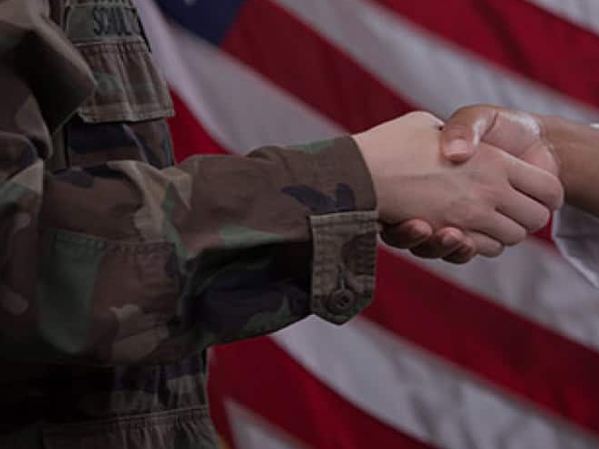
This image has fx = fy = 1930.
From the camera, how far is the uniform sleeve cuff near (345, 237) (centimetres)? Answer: Looks like 122 centimetres.
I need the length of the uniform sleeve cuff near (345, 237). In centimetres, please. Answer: About 12 centimetres.
